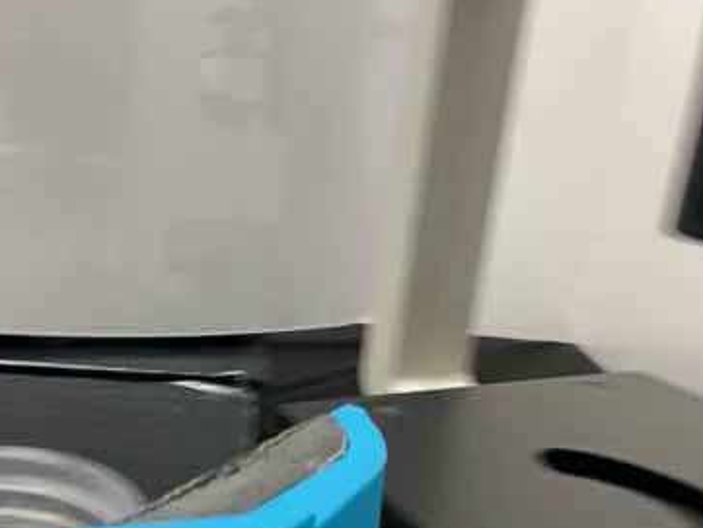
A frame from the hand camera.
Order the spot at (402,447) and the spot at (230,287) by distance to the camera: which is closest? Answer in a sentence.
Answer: The spot at (402,447) is nearer the lens.
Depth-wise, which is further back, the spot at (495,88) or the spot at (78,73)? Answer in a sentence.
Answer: The spot at (78,73) is further away.
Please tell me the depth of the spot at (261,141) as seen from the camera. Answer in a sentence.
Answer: I'd estimate 412mm.
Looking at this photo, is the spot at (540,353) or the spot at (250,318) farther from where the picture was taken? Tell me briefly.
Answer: Farther: the spot at (540,353)
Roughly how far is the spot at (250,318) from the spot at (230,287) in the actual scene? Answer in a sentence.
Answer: I'd say 21mm.
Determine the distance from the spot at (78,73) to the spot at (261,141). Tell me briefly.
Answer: About 90mm apart.
